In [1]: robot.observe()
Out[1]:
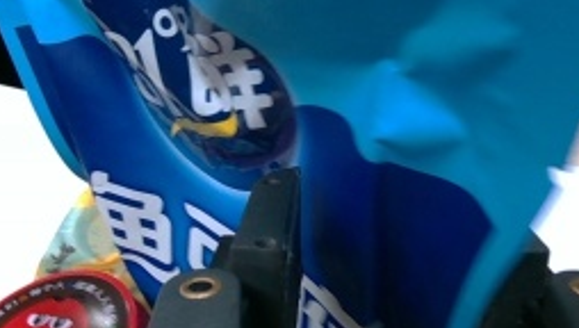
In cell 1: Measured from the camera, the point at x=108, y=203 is 16.9 centimetres away.
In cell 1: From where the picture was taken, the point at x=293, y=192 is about 9.3 centimetres away.
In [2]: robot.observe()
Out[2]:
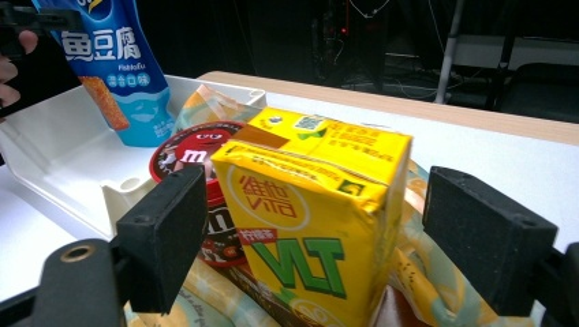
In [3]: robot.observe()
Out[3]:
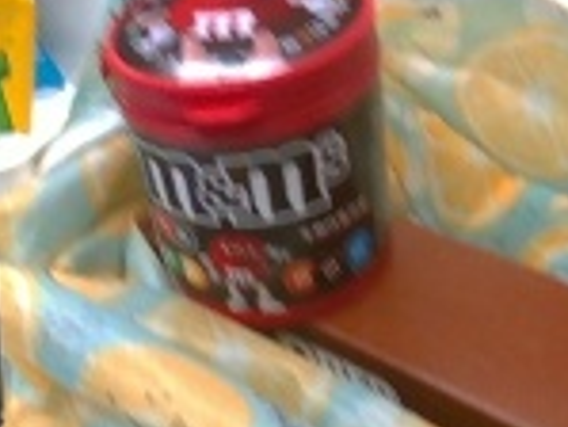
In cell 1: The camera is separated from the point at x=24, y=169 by 47.3 centimetres.
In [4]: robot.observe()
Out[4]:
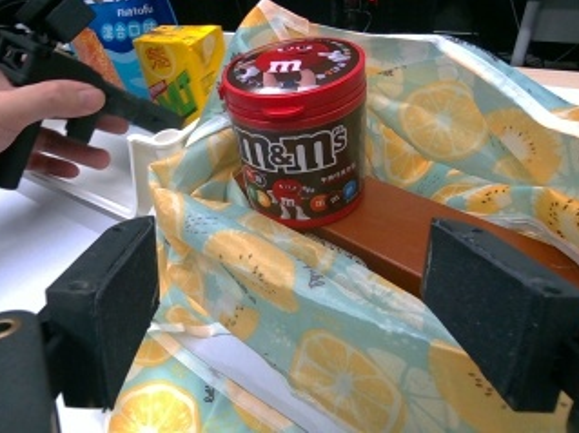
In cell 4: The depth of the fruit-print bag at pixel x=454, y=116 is 24.0 centimetres.
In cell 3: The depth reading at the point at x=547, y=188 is 26.8 centimetres.
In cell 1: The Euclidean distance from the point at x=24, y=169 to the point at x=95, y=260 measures 31.3 centimetres.
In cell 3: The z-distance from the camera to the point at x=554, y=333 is 20.5 centimetres.
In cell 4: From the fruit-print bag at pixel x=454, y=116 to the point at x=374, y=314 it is 15.4 centimetres.
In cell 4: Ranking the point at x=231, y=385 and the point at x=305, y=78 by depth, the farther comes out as the point at x=231, y=385.
